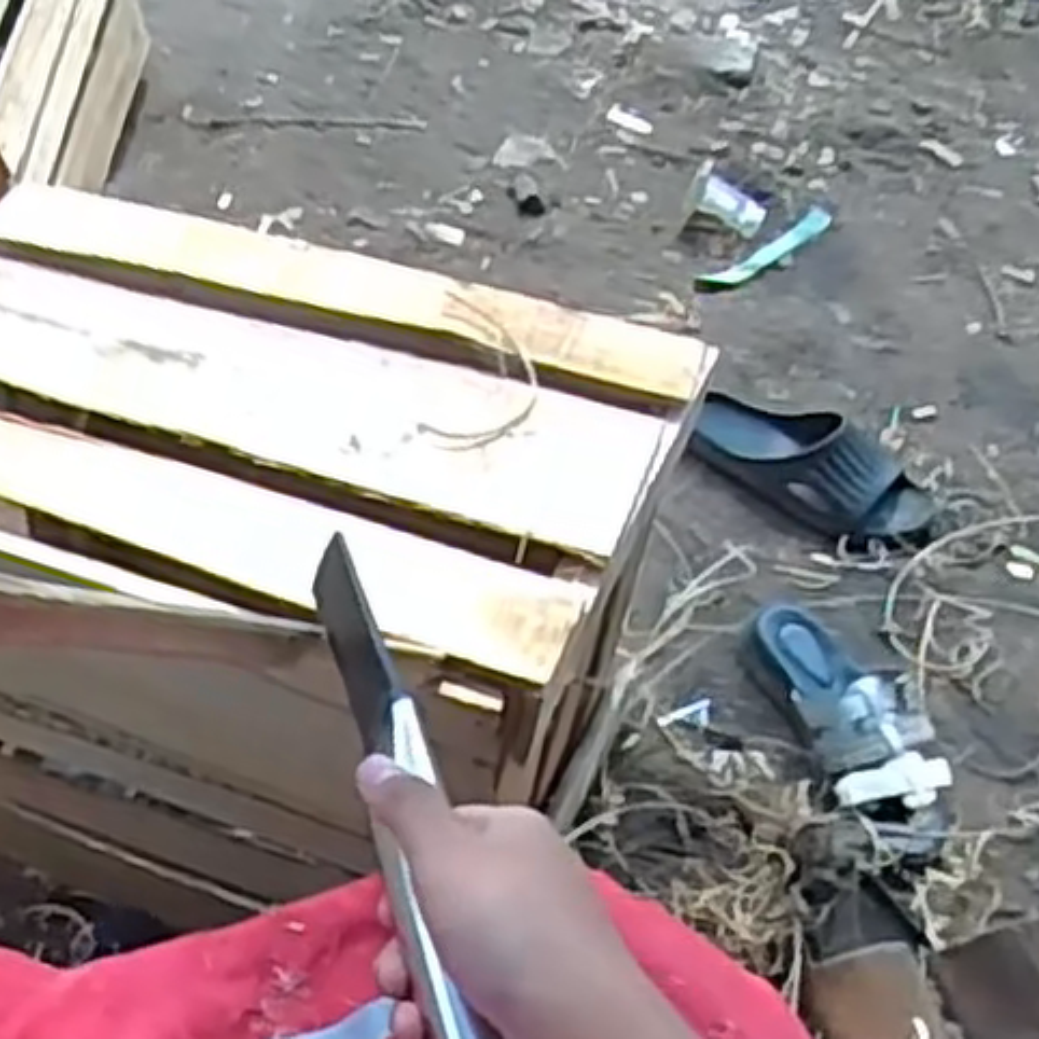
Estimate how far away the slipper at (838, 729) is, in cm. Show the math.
Edges: (773, 603), (934, 846)
Real size across the line of sight ≈ 24.9 cm
Apparent size = √((934 - 773)² + (846 - 603)²) = 291 px
Focal length ≈ 1420 px
Distance = focal length × real size / apparent size = 1420 × 24.9 / 291 = 121.5 cm
